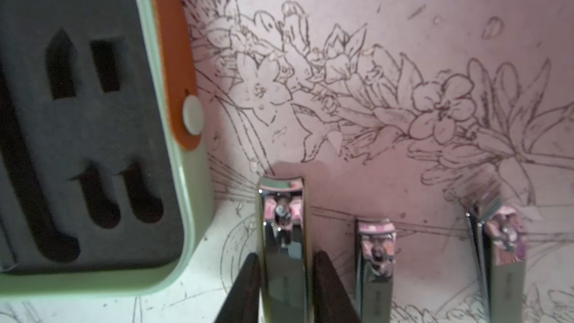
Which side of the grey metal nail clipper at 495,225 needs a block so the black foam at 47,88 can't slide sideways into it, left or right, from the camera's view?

left

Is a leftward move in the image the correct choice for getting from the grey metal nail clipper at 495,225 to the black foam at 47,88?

yes

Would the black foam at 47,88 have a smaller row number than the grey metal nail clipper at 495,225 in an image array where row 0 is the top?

yes

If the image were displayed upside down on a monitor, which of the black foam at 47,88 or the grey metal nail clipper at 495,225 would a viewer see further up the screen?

the grey metal nail clipper

